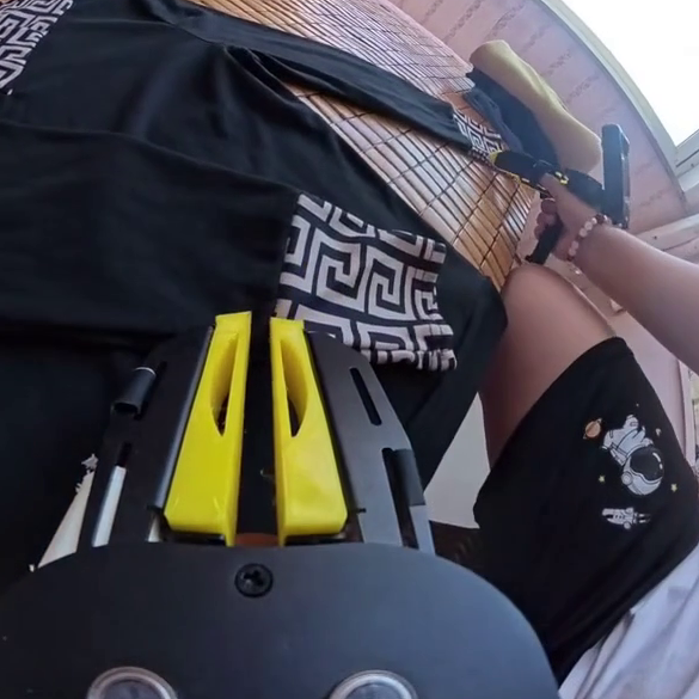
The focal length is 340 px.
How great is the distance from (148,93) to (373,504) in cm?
26.8

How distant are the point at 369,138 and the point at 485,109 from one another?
0.413m

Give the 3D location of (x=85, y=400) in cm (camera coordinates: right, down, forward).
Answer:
(-10.8, 2.4, 11.1)

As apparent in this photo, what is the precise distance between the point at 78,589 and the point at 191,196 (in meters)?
0.187

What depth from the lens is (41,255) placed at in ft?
0.361

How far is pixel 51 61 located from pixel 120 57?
0.189 ft

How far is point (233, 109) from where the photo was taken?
19.5 centimetres

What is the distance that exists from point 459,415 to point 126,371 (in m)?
0.204

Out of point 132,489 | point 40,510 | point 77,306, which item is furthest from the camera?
point 77,306

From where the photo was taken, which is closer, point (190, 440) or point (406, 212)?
point (190, 440)

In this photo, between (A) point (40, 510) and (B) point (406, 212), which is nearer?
(A) point (40, 510)

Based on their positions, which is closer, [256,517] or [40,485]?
[40,485]

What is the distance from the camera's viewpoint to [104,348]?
4.74 inches

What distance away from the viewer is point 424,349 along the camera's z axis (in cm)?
20.9

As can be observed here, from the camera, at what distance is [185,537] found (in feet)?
0.190

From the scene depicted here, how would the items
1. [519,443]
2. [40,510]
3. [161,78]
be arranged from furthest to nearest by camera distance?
1. [519,443]
2. [161,78]
3. [40,510]

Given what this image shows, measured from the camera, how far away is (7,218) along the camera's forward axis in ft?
0.332

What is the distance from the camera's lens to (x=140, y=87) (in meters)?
0.160

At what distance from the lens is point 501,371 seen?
341mm

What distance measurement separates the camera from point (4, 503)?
79 mm

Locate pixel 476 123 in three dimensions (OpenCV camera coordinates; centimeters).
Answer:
(21.9, -34.2, 44.9)

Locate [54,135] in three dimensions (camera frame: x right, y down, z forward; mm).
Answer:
(-170, -129, 122)

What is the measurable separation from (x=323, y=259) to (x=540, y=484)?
0.253 m
